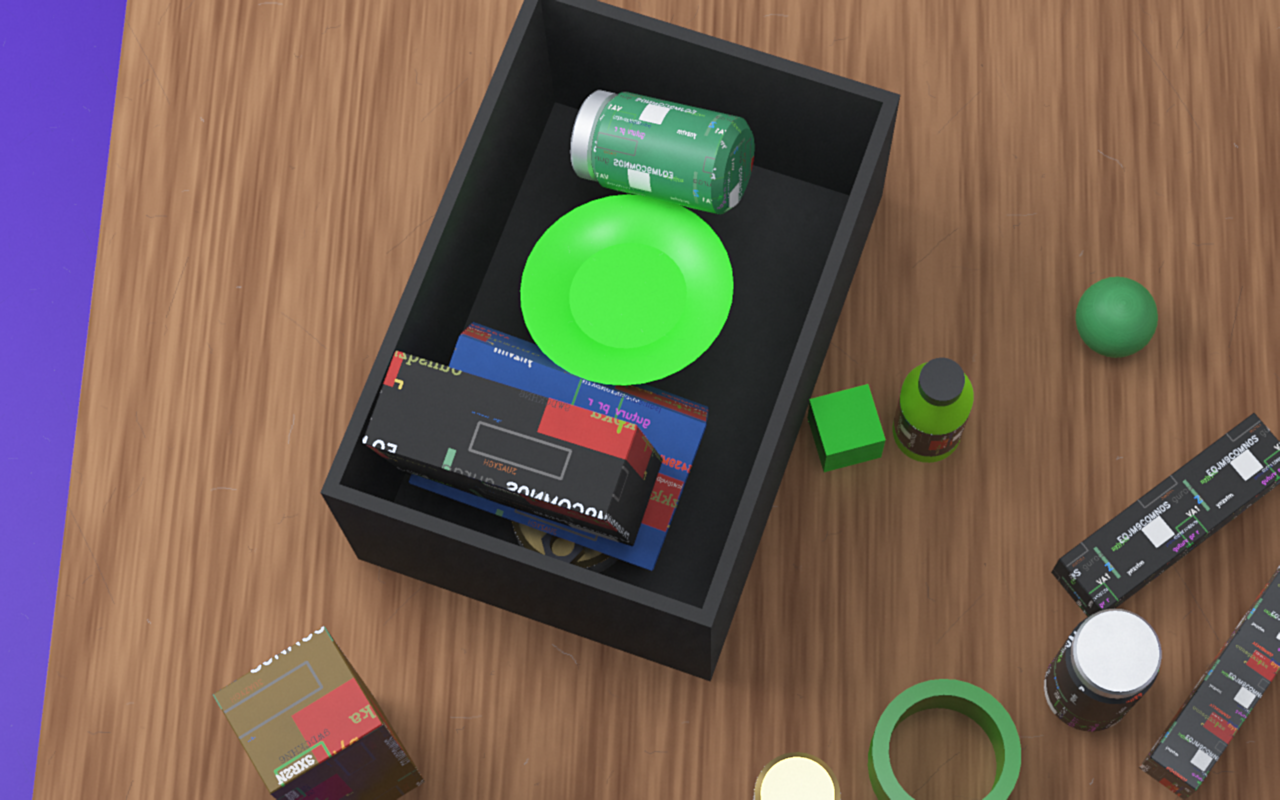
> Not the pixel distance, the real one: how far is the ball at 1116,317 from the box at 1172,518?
The actual distance between the ball at 1116,317 and the box at 1172,518 is close to 0.14 metres.
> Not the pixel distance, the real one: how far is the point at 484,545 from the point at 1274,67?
The actual distance between the point at 484,545 and the point at 1274,67 is close to 0.71 metres.
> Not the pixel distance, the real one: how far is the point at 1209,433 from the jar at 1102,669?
The actual distance between the point at 1209,433 and the jar at 1102,669 is close to 0.25 metres.
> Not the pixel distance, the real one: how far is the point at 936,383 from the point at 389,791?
The actual distance between the point at 936,383 and the point at 389,791 is close to 0.45 metres.
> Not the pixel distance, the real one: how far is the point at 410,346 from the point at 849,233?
The actual distance between the point at 410,346 and the point at 849,233 is close to 0.30 metres.
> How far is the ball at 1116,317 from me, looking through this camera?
The depth at the ball at 1116,317 is 1.62 metres.
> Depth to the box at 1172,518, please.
The camera is separated from the box at 1172,518 by 1.59 metres.
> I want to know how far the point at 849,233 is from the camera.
The point at 849,233 sits 1.52 metres from the camera.
